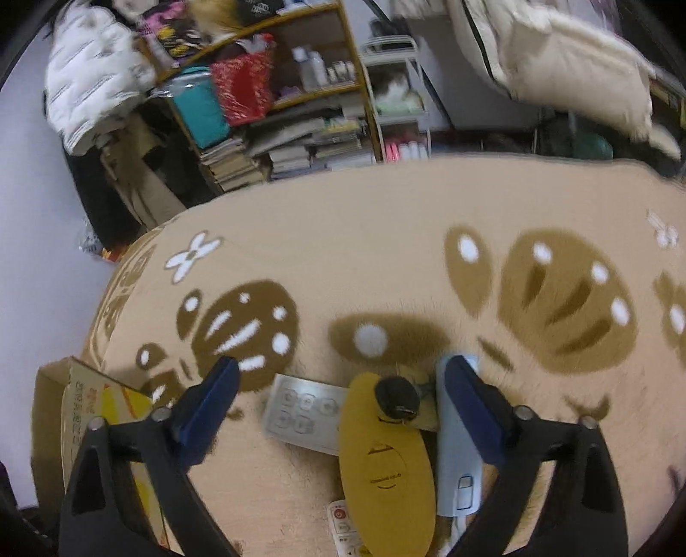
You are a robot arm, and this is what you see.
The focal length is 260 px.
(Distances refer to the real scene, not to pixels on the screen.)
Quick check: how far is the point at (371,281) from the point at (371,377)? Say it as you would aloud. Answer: Nine centimetres
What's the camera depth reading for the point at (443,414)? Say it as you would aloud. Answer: Fourteen centimetres
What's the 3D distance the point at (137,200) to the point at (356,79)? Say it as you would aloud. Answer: Ninety-seven centimetres
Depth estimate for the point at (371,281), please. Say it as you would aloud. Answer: Twenty-three centimetres
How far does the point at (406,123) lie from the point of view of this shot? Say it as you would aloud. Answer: Ninety-six centimetres
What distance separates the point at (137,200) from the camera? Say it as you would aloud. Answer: Eighty-one centimetres
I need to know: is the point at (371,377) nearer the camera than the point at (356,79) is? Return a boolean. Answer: True
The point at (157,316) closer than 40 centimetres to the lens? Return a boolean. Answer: True
